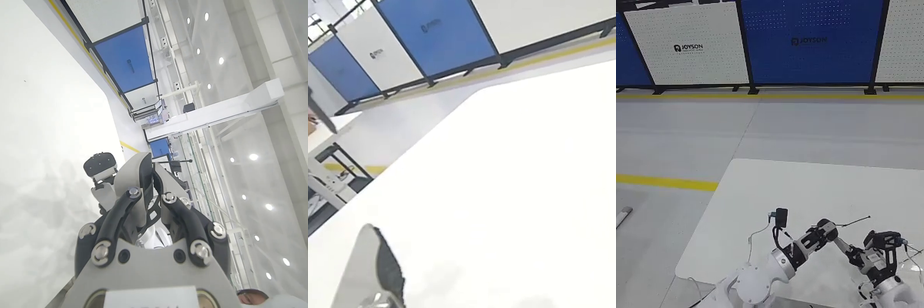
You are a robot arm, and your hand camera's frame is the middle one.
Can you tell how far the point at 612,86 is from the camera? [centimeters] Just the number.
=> 42.0
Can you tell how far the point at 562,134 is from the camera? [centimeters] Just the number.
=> 39.0
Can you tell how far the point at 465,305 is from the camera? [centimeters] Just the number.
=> 25.5
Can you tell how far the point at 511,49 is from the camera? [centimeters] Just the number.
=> 312.3
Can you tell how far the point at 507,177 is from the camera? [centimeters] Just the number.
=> 38.1
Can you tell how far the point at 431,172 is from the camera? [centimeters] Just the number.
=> 52.2
